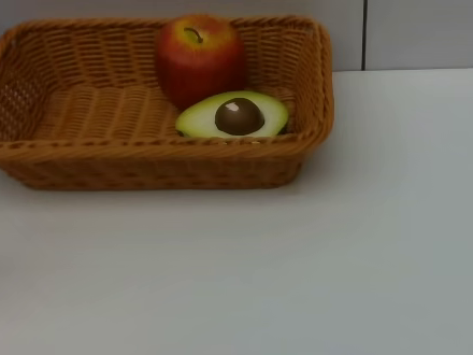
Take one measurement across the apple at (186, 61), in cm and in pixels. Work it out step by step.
Actual span ≈ 7.7 cm
Edges: (156, 72), (242, 43)
Apparent span = sqrt((242 - 156)^2 + (72 - 43)^2) = 91 px
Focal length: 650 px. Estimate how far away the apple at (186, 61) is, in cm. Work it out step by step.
Depth = focal length * actual span / apparent span = 650 * 7.7 / 91 = 55.0 cm
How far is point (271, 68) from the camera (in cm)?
62.4
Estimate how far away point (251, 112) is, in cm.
51.9
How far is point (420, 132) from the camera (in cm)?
60.3
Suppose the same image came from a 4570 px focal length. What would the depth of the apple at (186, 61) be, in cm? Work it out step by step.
Depth = focal length * actual span / apparent span = 4570 * 7.7 / 91 = 386.7 cm
